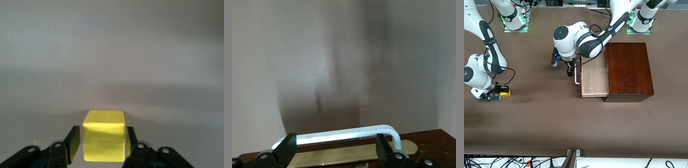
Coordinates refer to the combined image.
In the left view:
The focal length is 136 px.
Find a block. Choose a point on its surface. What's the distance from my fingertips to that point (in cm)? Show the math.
Where the fingertips would meet: at (104, 133), depth ≈ 16.4 cm
Block: at (104, 140), depth ≈ 15.3 cm
Ahead = object depth - fingertip depth = 15.3 - 16.4 = -1.1 cm
Right of the fingertips ≈ 0.2 cm
Down from the fingertips ≈ 0.4 cm
Straight-line distance = √(ahead² + right² + down²) = √((-1.1)² + 0.2² + 0.4²) = 1.2 cm
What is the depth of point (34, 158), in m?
0.10
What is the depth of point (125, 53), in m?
0.19
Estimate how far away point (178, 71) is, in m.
0.19
